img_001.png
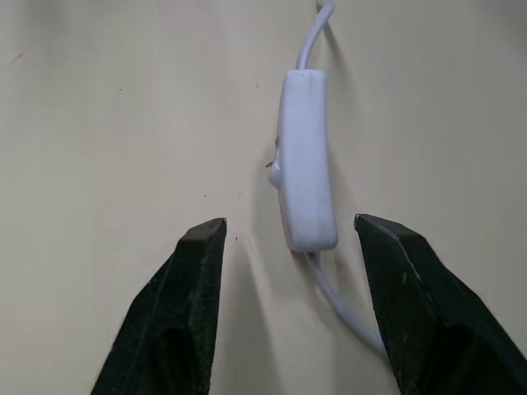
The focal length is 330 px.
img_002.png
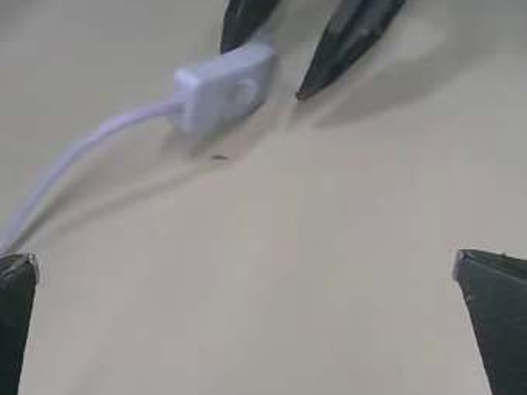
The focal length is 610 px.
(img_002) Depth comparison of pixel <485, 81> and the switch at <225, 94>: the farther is pixel <485, 81>.
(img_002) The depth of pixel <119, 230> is 0.24 metres.
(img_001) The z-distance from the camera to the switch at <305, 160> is 0.10 metres.
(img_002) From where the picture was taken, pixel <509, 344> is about 0.09 metres away.
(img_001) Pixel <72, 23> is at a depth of 0.19 metres.
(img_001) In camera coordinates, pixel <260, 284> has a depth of 0.12 metres.
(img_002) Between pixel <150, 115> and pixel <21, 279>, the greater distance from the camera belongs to pixel <150, 115>.
